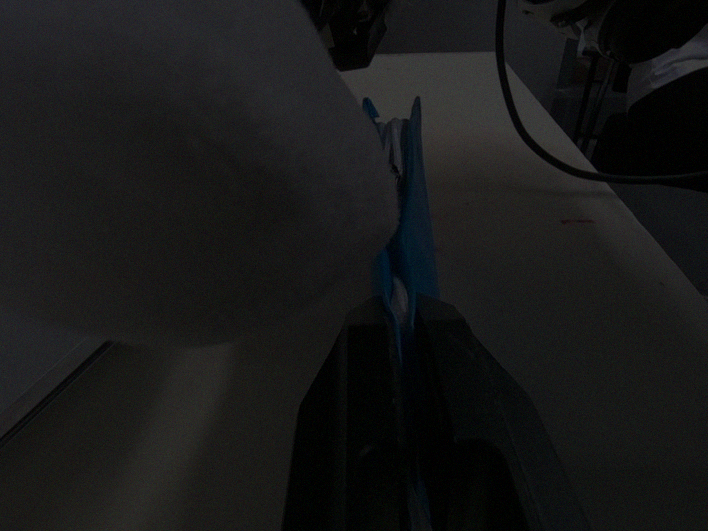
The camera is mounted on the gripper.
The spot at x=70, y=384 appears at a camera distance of 173mm.
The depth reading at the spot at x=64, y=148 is 57mm.
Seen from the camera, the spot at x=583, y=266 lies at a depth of 221mm.
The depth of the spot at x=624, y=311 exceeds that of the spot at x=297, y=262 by 128mm.
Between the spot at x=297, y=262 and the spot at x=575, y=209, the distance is 251mm.
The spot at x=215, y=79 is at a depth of 59mm.
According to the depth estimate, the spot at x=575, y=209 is 267mm from the camera.
